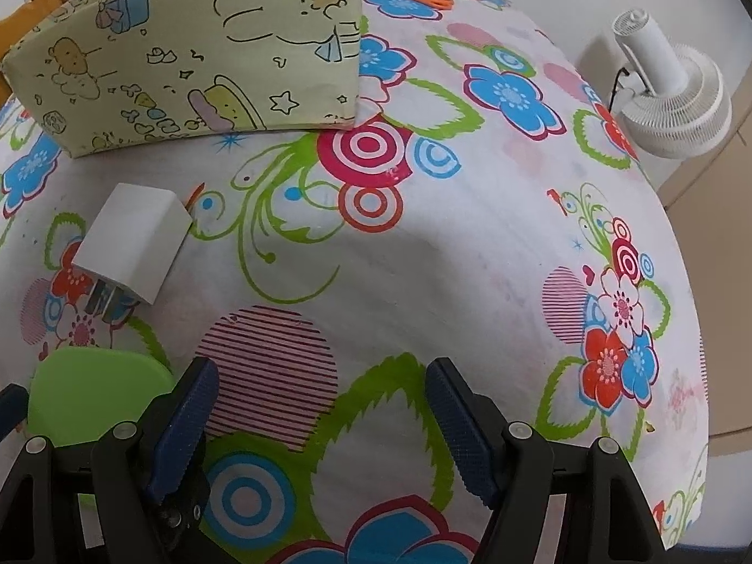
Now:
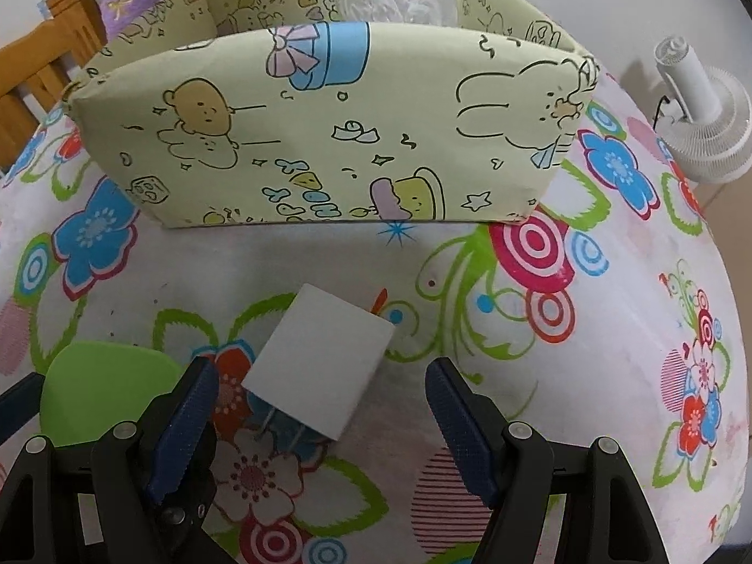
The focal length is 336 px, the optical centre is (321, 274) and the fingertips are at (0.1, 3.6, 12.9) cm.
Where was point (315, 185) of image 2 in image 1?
[150, 103]
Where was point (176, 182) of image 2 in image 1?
[70, 114]
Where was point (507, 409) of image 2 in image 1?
[298, 290]
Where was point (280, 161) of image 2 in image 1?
[123, 87]
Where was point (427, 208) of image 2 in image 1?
[242, 114]
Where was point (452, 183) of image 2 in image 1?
[250, 87]
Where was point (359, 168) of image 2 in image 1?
[174, 84]
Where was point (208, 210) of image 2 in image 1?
[93, 135]
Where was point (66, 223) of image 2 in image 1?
[14, 165]
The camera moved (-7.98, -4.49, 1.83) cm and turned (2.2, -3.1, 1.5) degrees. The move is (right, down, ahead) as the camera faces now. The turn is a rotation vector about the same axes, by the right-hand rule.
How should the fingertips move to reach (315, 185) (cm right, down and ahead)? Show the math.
Same point in image 1: (150, 103)
Lens distortion: too large to triangulate
Estimated depth: about 12.9 cm
Right of the camera = (x - centre x) * depth / focal length = (315 - 321) * 12.9 / 336 = -0.2 cm
Down from the camera = (y - centre y) * depth / focal length = (185 - 274) * 12.9 / 336 = -3.4 cm
From the fingertips = (right, down, depth) - fingertips = (-0.2, -3.4, 12.9) - (0.1, 3.6, 12.9) = (-0.3, -7.0, 0.0) cm
Would closing now pinch that exact spot? no
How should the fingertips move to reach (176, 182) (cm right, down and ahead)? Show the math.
Same point in image 1: (70, 114)
Lens distortion: too large to triangulate
Estimated depth: about 12.9 cm
Right of the camera: about -6.1 cm
Down from the camera: about -3.9 cm
From the fingertips = (right, down, depth) - fingertips = (-6.1, -3.9, 12.9) - (0.1, 3.6, 12.9) = (-6.2, -7.5, 0.0) cm
Would closing now pinch that exact spot? no
